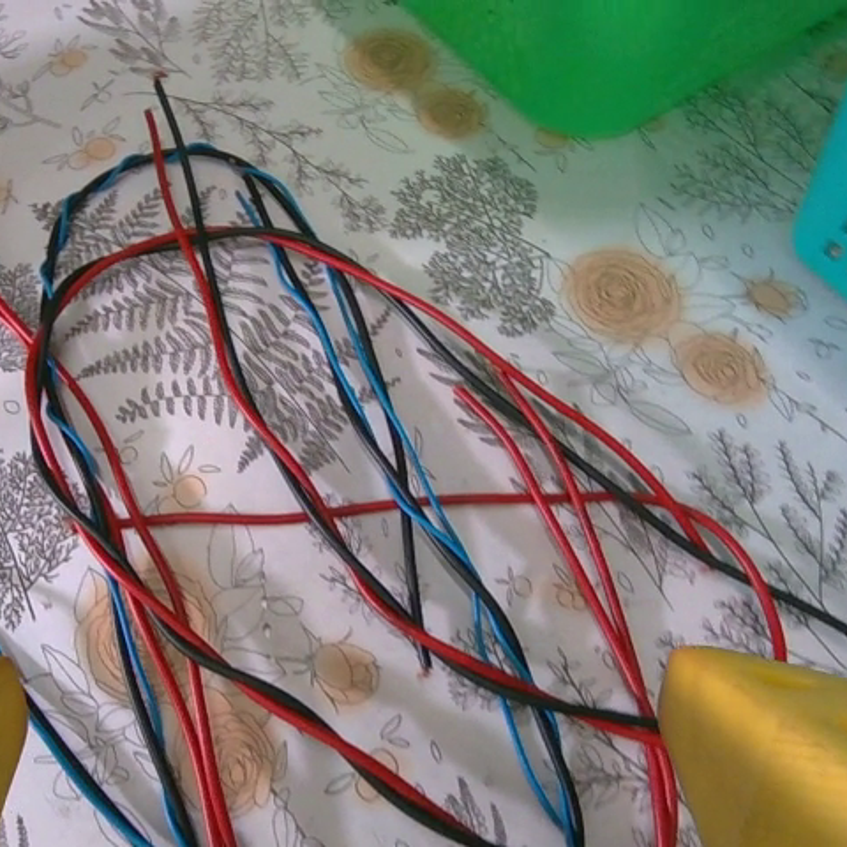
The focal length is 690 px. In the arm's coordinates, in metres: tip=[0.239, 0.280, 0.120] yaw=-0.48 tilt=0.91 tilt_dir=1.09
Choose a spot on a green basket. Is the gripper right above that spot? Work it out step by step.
Green basket: at (586, 66)
Going straight down, the gripper lands at: (344, 728)
Error right in the image ≈ 0.087 m
Error up in the image ≈ 0.200 m
Image right, in the arm's axes = (cos(yaw), sin(yaw)) = (cos(-0.48), sin(-0.48)) = (0.887, -0.462)
Image up, in the arm's axes = (-sin(yaw), cos(yaw)) = (0.462, 0.887)
Move = error right × image right + error up × image up = 0.087 × (0.887, -0.462) + 0.200 × (0.462, 0.887) = (0.170, 0.137) m
New position = tip + move = (0.239, 0.280) + (0.170, 0.137) = (0.409, 0.417) m
Length of the move = √(0.170² + 0.137²) = 0.218 m
Lined up (within 0.02 m)? 0.218 ≥ 0.02, so no
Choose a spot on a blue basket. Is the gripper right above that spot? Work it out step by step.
Blue basket: at (846, 221)
Going straight down, the gripper lands at: (344, 728)
Error right in the image ≈ 0.162 m
Error up in the image ≈ 0.141 m
Image right, in the arm's axes = (cos(yaw), sin(yaw)) = (cos(-0.48), sin(-0.48)) = (0.887, -0.462)
Image up, in the arm's axes = (-sin(yaw), cos(yaw)) = (0.462, 0.887)
Move = error right × image right + error up × image up = 0.162 × (0.887, -0.462) + 0.141 × (0.462, 0.887) = (0.209, 0.050) m
New position = tip + move = (0.239, 0.280) + (0.209, 0.050) = (0.448, 0.330) m
Length of the move = √(0.209² + 0.050²) = 0.215 m
Lined up (within 0.02 m)? 0.215 ≥ 0.02, so no
